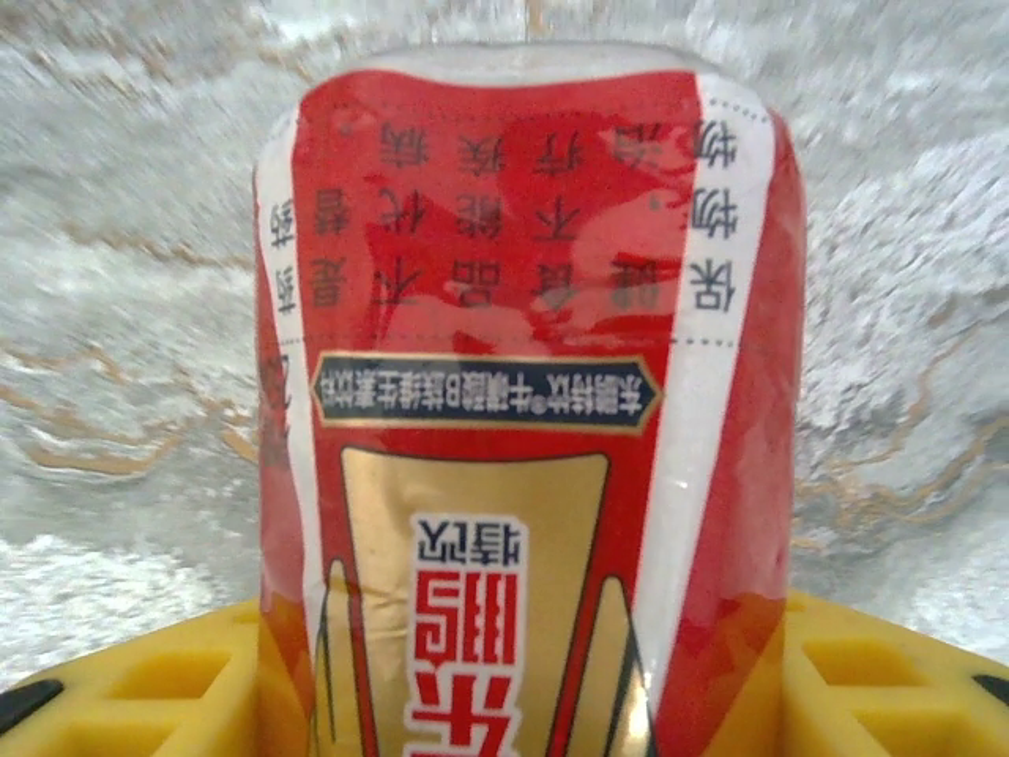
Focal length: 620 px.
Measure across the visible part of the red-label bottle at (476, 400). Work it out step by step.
Physical size ≈ 5.6 cm
Edge pixels: (262, 400), (795, 400)
Apparent size = 795 − 262 = 533 px
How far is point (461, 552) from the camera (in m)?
0.057
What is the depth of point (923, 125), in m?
0.147
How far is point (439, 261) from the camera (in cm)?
5.9
